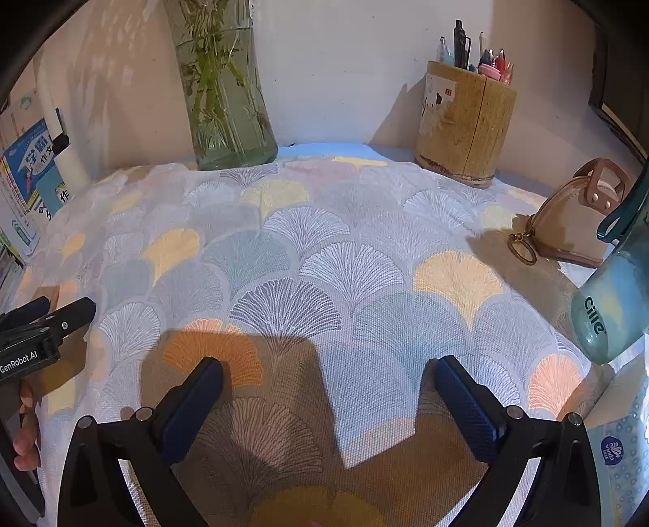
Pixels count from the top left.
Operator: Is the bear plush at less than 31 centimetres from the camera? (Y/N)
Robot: not found
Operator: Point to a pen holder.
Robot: [466, 121]
